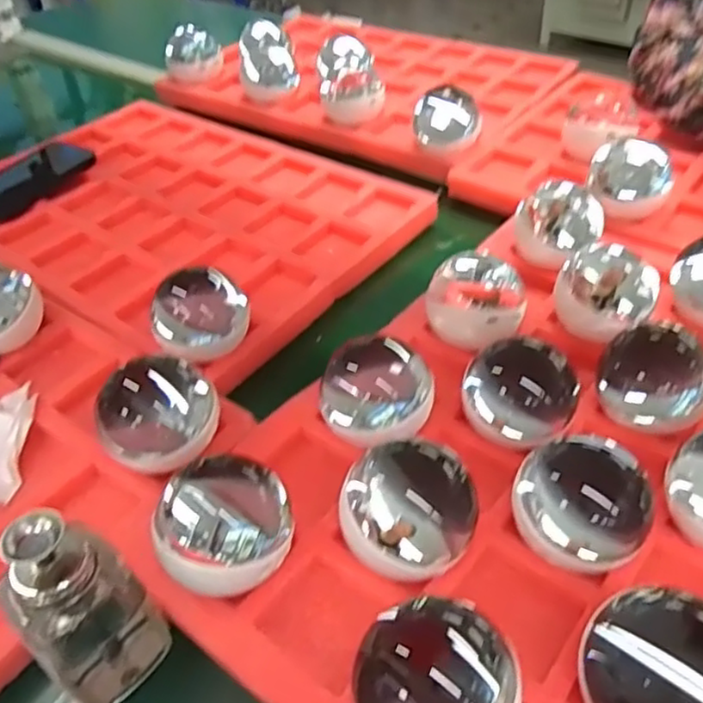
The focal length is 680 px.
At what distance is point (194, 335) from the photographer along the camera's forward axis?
51.9 cm

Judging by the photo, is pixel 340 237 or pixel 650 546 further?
pixel 340 237

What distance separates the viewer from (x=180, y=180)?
30.65 inches

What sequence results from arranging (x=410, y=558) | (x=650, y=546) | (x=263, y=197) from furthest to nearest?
(x=263, y=197) → (x=650, y=546) → (x=410, y=558)

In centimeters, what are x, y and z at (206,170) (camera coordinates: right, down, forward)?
(-16.7, -21.0, 79.1)

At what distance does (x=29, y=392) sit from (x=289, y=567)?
252mm

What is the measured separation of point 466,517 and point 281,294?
0.297 m

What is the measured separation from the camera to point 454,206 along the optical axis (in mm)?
816

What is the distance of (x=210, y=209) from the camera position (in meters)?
0.734

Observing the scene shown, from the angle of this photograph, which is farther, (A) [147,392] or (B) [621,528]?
(A) [147,392]

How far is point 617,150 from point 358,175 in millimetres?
273

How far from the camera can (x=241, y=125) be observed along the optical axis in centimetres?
87.3

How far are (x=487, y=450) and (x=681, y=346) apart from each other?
0.151 m

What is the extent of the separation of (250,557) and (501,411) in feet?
0.609

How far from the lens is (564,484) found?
14.98 inches

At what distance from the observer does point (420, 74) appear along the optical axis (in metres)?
0.940

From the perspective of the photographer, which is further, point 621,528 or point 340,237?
point 340,237

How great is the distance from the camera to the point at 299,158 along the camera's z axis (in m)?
0.794

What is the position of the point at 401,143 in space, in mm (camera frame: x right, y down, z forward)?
(61, -252, 818)

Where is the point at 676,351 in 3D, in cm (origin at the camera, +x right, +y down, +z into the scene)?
(22.2, 0.0, 45.7)

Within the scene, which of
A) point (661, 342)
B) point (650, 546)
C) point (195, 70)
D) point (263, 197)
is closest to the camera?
point (650, 546)

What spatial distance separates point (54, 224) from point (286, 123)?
12.13 inches

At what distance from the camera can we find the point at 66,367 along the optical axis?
0.542m
